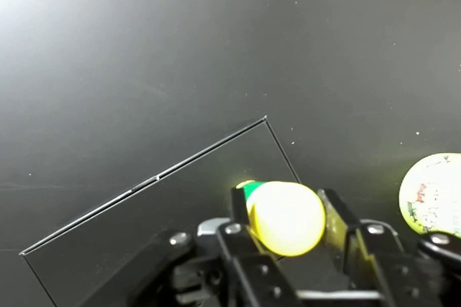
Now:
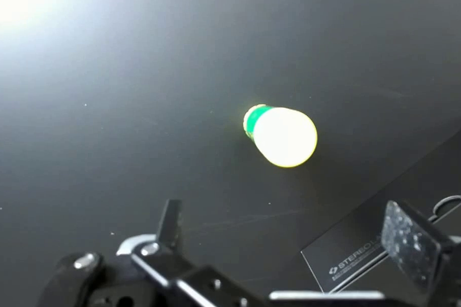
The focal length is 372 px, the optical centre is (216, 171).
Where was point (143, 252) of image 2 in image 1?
on the gripper
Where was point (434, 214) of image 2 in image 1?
[130, 190]
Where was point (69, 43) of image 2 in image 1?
out of view
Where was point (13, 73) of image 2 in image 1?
out of view
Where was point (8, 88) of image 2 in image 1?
out of view
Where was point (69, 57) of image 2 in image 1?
out of view
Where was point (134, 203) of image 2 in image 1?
out of view
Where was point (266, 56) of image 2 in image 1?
[43, 34]
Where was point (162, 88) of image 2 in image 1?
out of view
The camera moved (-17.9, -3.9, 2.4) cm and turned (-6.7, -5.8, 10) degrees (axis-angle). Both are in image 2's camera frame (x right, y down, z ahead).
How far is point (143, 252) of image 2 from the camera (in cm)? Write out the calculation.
In image 1: it moves with the camera, so can't triangulate
Depth ≈ 11.3 cm
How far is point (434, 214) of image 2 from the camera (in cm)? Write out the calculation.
In image 1: (130, 190)
Lens distortion: small
With the camera's turn undone = (130, 190) rotated by (6.7, 5.8, -10) degrees = (170, 158)
Parallax in x = 170 - 434 = -264 px
Pixels from centre = 170 - 216 = -46 px
Depth = (focal length * move right - pixels from centre * move ahead) / parallax = (372 * (-17.9) - (-46) * 2.4) / (-264) = (-6658.8 - (-110.4)) / (-264) = -6548.4 / (-264) = 24.8 cm
